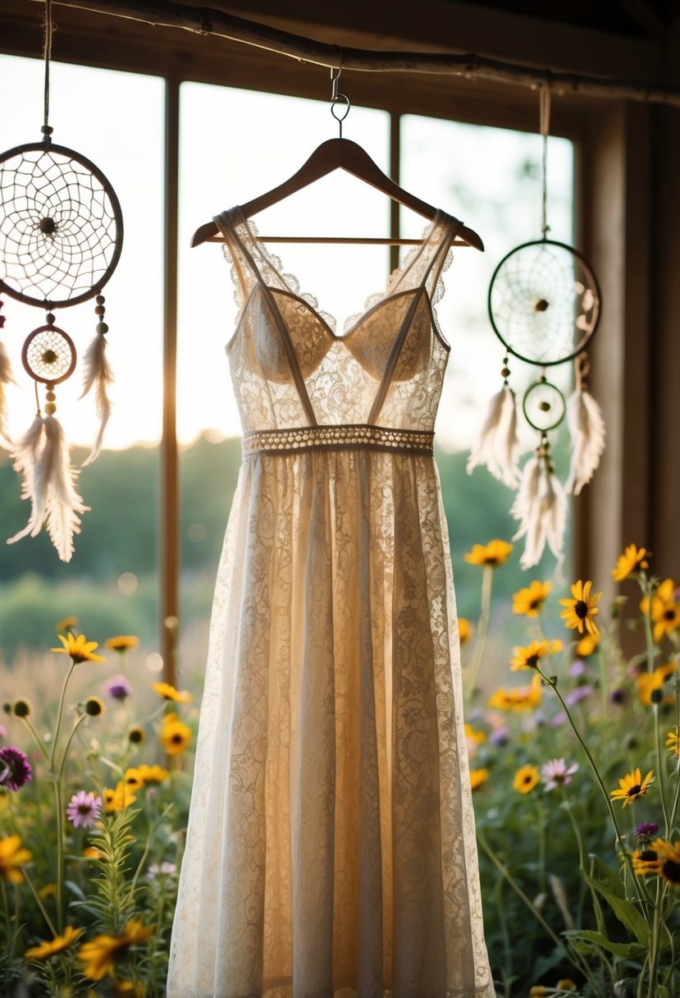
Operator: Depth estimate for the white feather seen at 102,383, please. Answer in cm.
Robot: 187
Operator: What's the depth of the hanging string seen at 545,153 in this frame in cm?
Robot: 216
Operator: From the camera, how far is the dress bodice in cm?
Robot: 186
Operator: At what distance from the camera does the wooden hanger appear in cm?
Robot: 190
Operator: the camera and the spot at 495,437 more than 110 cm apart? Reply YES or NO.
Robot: YES
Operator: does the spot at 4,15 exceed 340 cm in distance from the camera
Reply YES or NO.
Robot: NO
